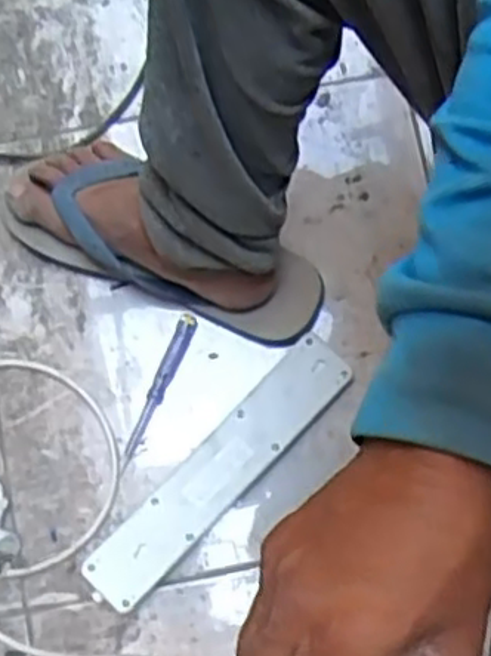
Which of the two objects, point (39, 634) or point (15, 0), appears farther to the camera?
point (15, 0)

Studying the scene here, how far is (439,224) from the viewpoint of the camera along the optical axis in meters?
0.35

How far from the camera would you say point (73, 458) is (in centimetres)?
75.1

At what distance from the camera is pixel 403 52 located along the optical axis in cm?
47.2

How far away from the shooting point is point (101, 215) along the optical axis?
0.72m

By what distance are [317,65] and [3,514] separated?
440 millimetres

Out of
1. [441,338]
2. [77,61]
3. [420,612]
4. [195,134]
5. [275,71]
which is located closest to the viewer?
[420,612]

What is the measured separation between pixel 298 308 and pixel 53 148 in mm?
256

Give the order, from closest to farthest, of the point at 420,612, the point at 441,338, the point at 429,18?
1. the point at 420,612
2. the point at 441,338
3. the point at 429,18

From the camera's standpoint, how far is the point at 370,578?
0.998ft

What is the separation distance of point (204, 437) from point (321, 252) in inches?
7.28

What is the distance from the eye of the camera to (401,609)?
301mm

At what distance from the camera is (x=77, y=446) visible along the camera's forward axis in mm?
752

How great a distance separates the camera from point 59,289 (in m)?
0.78

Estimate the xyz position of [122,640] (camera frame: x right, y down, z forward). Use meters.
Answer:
(-0.099, 0.250, 0.725)

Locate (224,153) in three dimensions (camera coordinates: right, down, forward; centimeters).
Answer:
(-1.4, -11.3, 59.0)

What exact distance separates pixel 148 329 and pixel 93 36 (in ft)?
0.90

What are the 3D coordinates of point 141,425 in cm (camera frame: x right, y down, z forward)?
(-8.7, 8.1, 75.5)

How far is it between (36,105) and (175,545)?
40.5 centimetres

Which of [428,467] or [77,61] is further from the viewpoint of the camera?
[77,61]

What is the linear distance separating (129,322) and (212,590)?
0.759 ft

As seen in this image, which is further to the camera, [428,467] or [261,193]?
[261,193]

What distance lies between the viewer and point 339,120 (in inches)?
31.40
